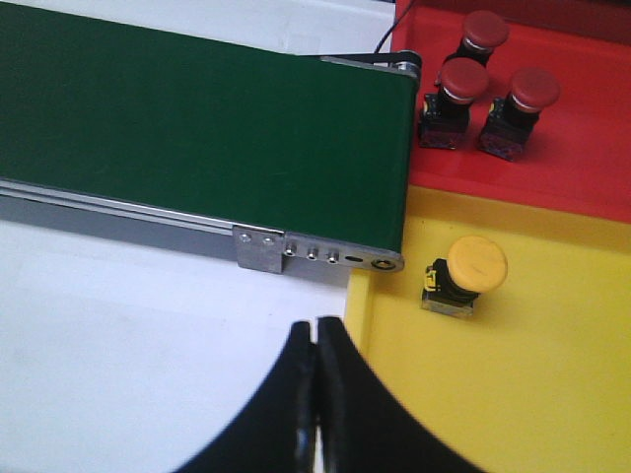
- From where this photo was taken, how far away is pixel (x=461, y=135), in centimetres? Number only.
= 41.0
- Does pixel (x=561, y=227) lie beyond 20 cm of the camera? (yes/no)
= yes
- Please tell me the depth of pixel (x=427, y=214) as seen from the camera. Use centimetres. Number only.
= 39.7
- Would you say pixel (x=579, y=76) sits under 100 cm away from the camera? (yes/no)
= yes
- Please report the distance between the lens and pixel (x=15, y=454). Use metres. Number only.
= 0.307
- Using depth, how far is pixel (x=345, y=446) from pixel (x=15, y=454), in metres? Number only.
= 0.328
